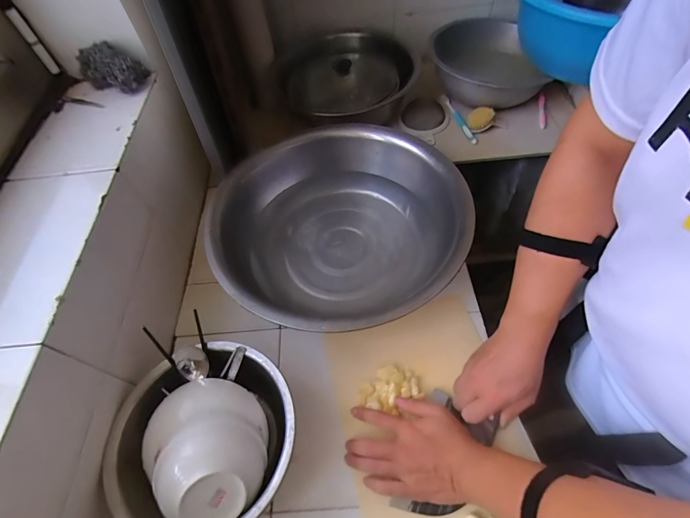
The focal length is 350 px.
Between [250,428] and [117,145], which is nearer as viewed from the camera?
[250,428]

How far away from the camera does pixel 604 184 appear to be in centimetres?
37.2

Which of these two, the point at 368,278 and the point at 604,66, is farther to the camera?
the point at 368,278

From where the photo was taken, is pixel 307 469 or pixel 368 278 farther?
pixel 368 278

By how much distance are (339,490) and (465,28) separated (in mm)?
987

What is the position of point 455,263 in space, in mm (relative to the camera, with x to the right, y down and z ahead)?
(151, 7, 484)

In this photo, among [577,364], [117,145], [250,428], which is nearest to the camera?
[250,428]

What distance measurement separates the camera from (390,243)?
2.076 ft

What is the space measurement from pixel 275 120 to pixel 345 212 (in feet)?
1.439

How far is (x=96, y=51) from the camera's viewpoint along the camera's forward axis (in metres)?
0.540

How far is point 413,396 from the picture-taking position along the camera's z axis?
1.640 ft

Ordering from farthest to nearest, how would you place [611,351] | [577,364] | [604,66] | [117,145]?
[117,145] → [577,364] → [611,351] → [604,66]

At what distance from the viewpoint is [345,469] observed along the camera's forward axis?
47.6cm

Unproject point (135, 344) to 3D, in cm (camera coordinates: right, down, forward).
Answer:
(-32.9, 13.4, 55.5)

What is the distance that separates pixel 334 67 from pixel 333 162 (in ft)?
0.828

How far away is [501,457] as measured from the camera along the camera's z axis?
1.253ft

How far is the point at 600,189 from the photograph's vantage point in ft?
1.232

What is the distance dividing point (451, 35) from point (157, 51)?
64.8cm

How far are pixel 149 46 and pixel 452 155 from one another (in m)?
0.607

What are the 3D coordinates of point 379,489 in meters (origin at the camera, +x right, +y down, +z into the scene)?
(0.042, 0.281, 0.432)

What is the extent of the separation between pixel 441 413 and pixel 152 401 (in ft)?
1.233

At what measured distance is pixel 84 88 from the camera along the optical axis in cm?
60.6

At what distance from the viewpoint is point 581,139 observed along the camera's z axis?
0.366 m
